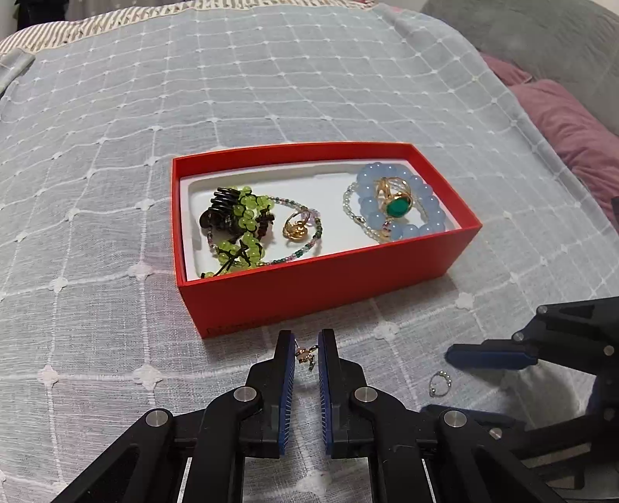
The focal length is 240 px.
- the spot at (236, 90) depth estimate (m): 0.378
- Euclidean the spot at (407, 100)–the spot at (550, 289) (m): 0.411
- real distance the spot at (404, 38) to the spot at (146, 301) (m): 0.777
- camera proximity the spot at (146, 301) vs the spot at (407, 100): spot at (146, 301)
- the spot at (550, 289) range from camera (m): 0.207
- far object the spot at (404, 38) vs the spot at (536, 291): spot at (404, 38)
- depth at the spot at (84, 300) (m): 0.143
- distance between the spot at (536, 291) and the spot at (236, 90) (m): 0.474
